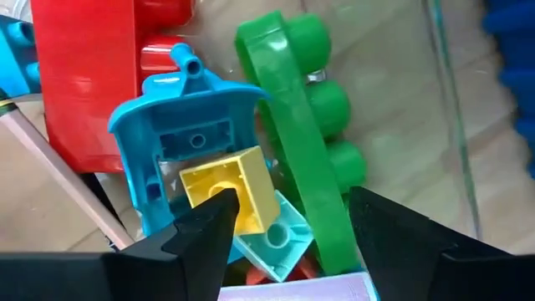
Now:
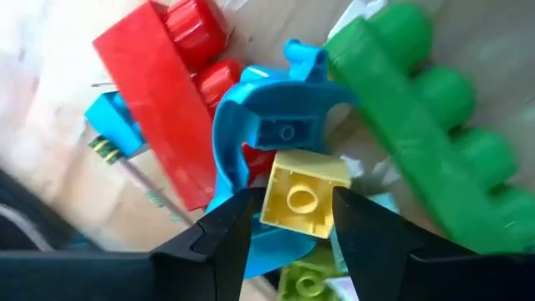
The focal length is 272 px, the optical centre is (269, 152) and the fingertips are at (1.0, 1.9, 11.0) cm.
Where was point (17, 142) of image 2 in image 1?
out of view
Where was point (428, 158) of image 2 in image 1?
[310, 164]
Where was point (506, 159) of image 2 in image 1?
[360, 171]
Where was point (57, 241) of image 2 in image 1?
out of view
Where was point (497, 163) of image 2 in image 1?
[353, 173]
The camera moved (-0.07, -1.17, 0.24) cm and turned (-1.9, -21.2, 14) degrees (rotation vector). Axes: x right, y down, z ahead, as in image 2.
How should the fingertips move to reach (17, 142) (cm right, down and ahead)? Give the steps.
In image 1: out of view, so can't triangulate
Estimated depth ≈ 19.7 cm
Right of the camera ≈ -18.6 cm
Down from the camera ≈ -0.8 cm
Offset = (right, down, depth) - fingertips = (-18.6, -0.8, 19.7) - (1.0, 1.9, 11.0) = (-19.6, -2.7, 8.7) cm
Between the fingers? no
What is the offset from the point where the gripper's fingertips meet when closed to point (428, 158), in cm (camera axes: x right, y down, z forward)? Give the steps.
In image 1: (310, 164)
Lens distortion: small
With the camera's turn undone = (310, 164) rotated by (1.9, 21.2, -14) degrees = (424, 131)
Shift in y = 131 - 158 = -27 px
Pixels from centre = 131 - 152 = -21 px
Depth = (focal length * move down - pixels from centre * move ahead) / shift = (272 * (-1.17) - (-21) * 0.24) / (-27) = (-318.24 - (-5.04)) / (-27) = -313.2 / (-27) = 11.6 cm
Right of the camera = (x - centre x) * depth / focal length = (428 - 269) * 11.6 / 272 = 6.8 cm
Down from the camera = (y - centre y) * depth / focal length = (158 - 152) * 11.6 / 272 = 0.3 cm
Offset = (right, down, depth) - fingertips = (6.8, 0.3, 11.6) - (1.0, 1.9, 11.0) = (5.8, -1.6, 0.6) cm
Between the fingers? no
